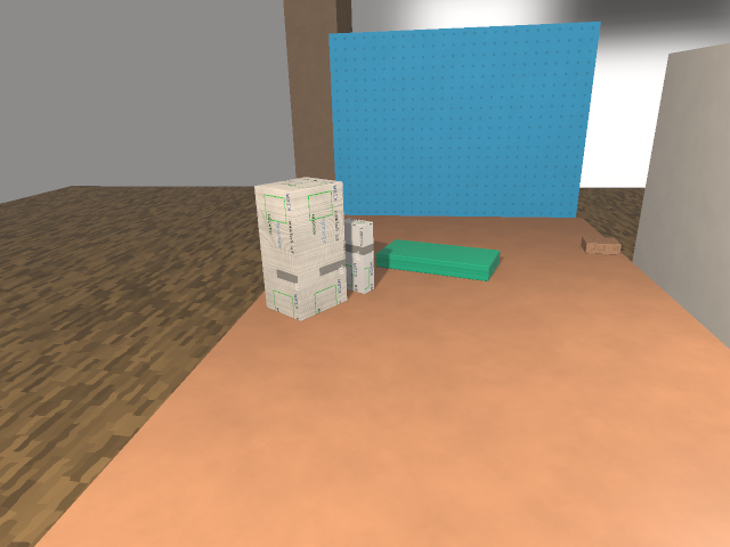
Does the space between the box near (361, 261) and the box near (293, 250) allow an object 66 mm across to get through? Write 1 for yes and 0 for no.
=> 0
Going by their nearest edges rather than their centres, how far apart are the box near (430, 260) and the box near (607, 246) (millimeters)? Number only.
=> 194
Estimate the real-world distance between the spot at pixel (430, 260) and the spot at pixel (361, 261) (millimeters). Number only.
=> 155
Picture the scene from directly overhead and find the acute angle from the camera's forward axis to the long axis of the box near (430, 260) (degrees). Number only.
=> 64
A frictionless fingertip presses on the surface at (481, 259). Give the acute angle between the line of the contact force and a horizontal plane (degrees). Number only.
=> 90
